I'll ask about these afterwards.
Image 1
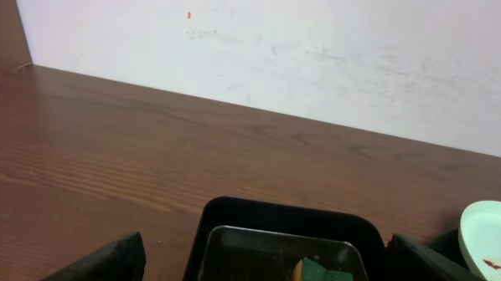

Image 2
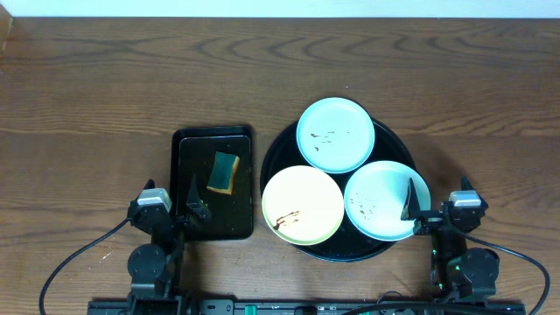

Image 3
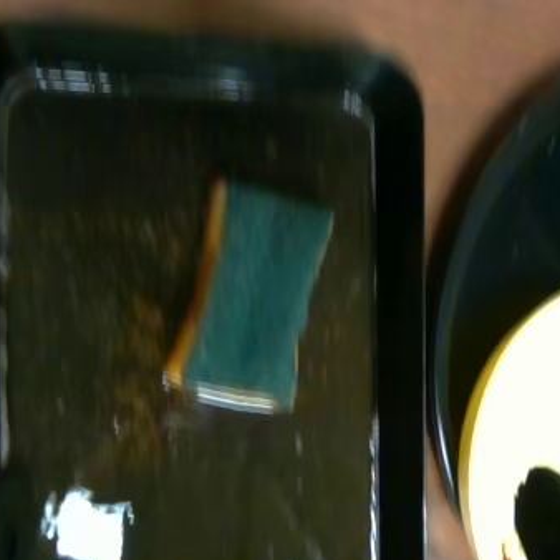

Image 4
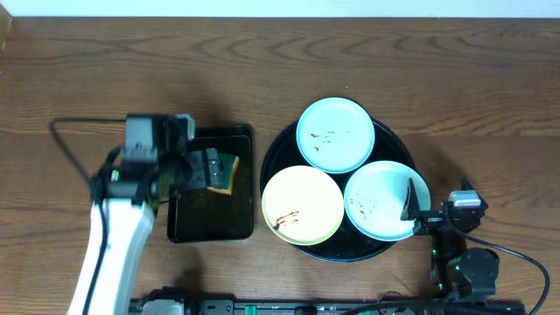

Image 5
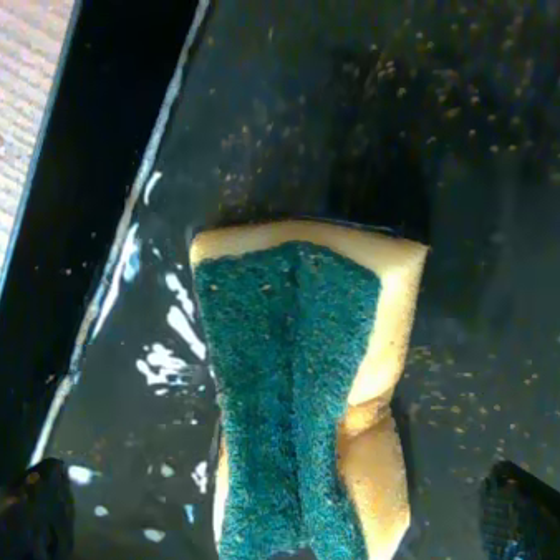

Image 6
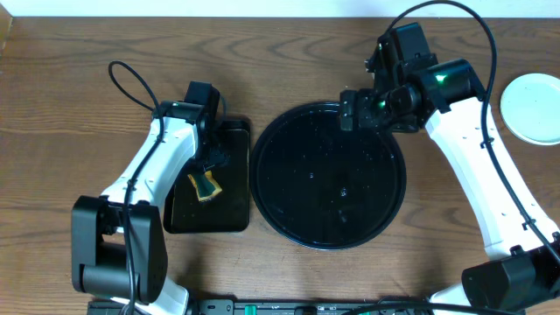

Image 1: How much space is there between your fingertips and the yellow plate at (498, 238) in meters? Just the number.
0.394
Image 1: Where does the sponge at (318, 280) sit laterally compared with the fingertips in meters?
right: 0.046
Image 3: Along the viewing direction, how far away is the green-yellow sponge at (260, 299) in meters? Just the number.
0.229
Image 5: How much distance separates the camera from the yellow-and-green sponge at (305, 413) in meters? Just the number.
0.114
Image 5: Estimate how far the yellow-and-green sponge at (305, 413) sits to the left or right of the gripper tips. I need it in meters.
right: 0.007
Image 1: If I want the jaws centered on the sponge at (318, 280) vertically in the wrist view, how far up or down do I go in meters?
down: 0.132
